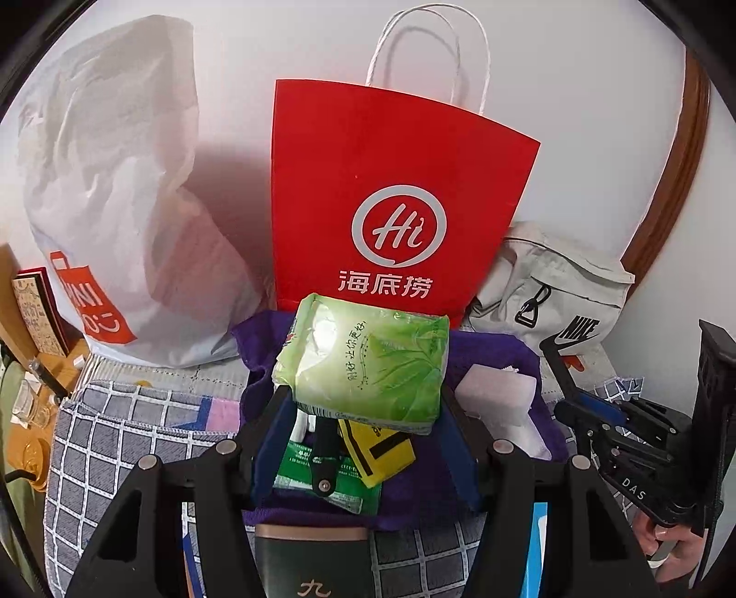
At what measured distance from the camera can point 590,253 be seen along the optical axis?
1.089 ft

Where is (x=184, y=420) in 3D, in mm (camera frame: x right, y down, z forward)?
(-180, 102, 231)

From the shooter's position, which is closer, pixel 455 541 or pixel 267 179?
pixel 455 541

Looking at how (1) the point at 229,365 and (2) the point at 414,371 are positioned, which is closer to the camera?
(2) the point at 414,371

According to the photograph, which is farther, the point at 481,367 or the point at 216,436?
the point at 481,367

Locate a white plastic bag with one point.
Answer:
[120, 221]

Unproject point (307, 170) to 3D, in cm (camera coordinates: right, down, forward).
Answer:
(-4.4, -11.7, 19.6)

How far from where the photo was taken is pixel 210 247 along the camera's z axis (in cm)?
21.5

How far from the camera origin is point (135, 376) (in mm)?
241

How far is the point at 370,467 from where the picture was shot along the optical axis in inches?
8.29

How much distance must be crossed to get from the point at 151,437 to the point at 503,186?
41.6 centimetres

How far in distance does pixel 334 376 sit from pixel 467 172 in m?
0.198

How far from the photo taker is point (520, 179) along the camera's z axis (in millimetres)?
207

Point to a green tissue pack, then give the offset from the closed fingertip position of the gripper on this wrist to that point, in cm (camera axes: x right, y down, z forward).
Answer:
(368,368), offset (0.2, -1.5, -1.8)

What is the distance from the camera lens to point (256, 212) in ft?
1.054

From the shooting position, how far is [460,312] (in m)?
0.330

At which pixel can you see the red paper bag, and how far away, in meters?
(395, 202), 0.221 meters

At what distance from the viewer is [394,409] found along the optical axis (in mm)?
106

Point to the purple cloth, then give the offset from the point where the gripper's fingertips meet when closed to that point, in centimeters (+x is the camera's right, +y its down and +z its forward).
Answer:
(487,354), offset (16.2, 1.1, 21.1)

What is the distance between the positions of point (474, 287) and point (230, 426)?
0.299 meters

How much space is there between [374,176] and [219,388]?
254mm
